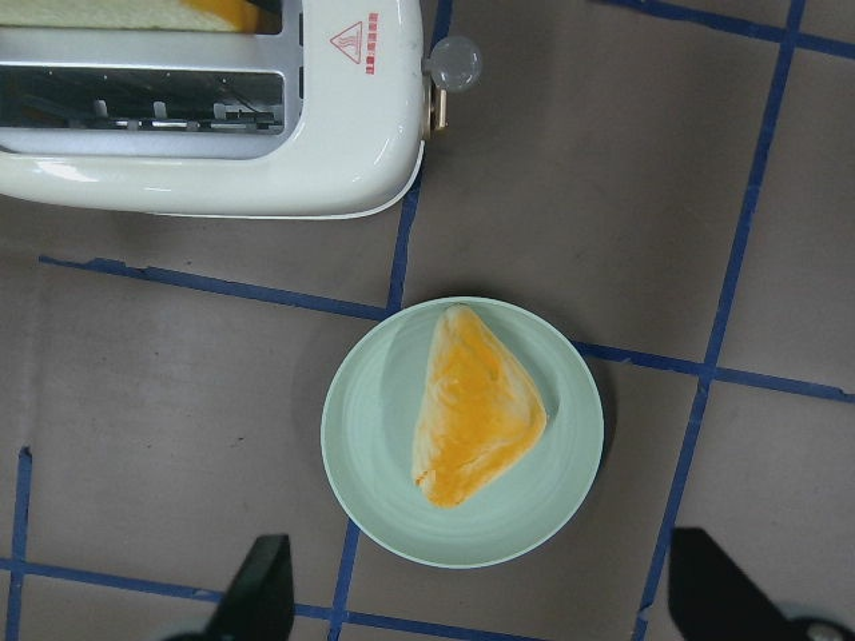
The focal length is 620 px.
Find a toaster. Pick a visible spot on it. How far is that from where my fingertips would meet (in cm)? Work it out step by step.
Where the fingertips would meet: pixel (477, 548), depth ≈ 16.0 cm
Toaster: pixel (307, 119), depth ≈ 26.7 cm
Ahead = object depth - fingertip depth = 26.7 - 16.0 = 10.7 cm
Right of the fingertips ≈ -6.6 cm
Down from the fingertips ≈ -14.5 cm
Straight-line distance = √(ahead² + right² + down²) = √(10.7² + (-6.6)² + (-14.5)²) = 19.2 cm
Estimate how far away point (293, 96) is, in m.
0.269
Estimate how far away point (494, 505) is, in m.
0.461
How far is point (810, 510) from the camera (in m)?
0.477
